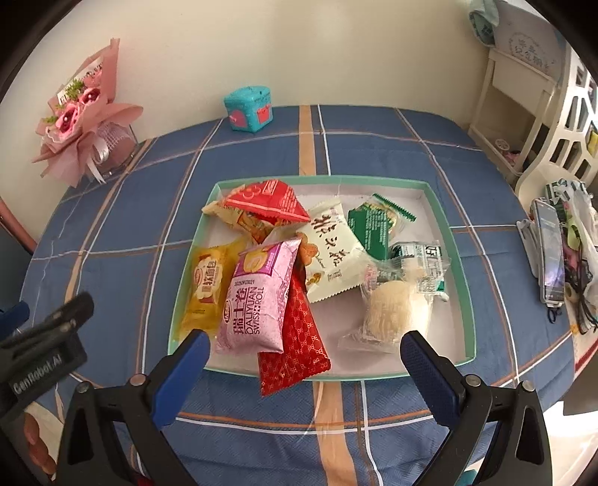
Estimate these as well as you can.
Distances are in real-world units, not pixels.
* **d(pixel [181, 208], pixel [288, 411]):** 0.306 m
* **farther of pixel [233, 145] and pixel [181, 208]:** Pixel [233, 145]
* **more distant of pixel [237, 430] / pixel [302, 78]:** Pixel [302, 78]
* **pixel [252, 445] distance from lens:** 0.155 m
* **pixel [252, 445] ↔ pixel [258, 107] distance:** 0.513 m
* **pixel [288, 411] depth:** 0.173 m
